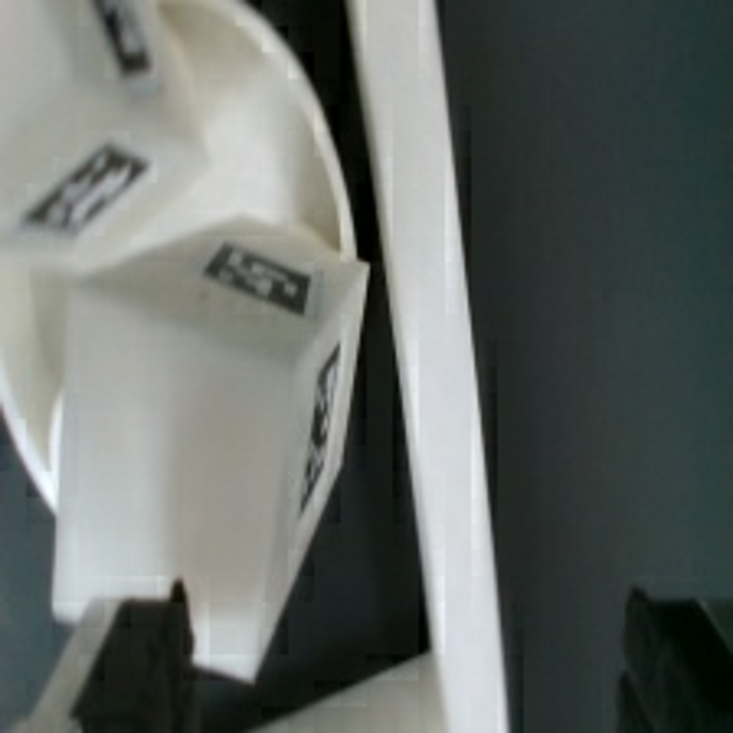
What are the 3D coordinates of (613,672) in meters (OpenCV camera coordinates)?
(0.103, 0.074, 0.220)

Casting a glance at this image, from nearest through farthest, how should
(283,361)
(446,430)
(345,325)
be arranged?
(283,361), (345,325), (446,430)

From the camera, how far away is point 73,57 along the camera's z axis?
0.259 feet

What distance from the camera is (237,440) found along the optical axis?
0.281ft

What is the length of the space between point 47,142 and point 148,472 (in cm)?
3.5

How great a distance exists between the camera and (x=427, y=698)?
19.3 centimetres

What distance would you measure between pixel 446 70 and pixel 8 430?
0.529 ft

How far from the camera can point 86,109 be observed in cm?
8.6

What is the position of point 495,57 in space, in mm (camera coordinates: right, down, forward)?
(42, -57, 174)

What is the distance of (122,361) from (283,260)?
50 millimetres

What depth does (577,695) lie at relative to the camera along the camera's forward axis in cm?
22.0

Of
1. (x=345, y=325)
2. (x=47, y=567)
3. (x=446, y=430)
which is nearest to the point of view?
(x=345, y=325)

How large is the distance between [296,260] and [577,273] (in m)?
0.11

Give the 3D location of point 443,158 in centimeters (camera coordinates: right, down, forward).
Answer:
(2.0, -3.2, 14.6)

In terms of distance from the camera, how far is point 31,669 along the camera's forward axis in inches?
7.42

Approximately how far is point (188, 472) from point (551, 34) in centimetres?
14.6

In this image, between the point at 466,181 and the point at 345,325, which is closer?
the point at 345,325

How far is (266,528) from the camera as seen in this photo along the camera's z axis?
89 mm

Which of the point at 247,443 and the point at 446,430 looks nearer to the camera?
the point at 247,443

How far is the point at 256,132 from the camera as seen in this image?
16.0 centimetres

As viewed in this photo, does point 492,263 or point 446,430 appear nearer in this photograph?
point 446,430

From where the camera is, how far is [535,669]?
0.21 m

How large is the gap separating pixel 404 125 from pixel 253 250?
47 millimetres
